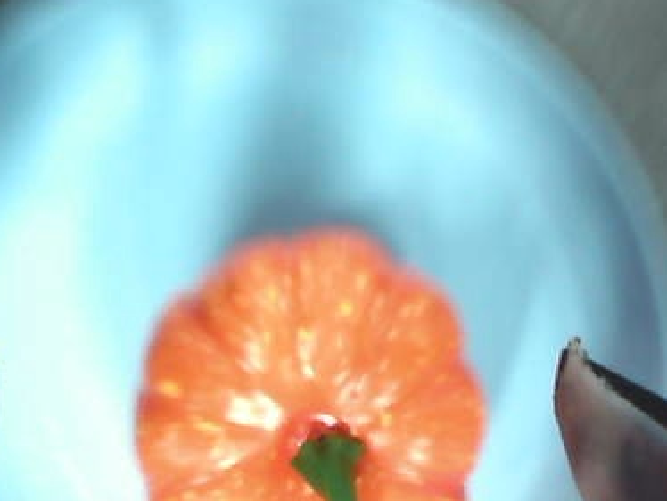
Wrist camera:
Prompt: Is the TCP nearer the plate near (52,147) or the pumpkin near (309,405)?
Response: the pumpkin

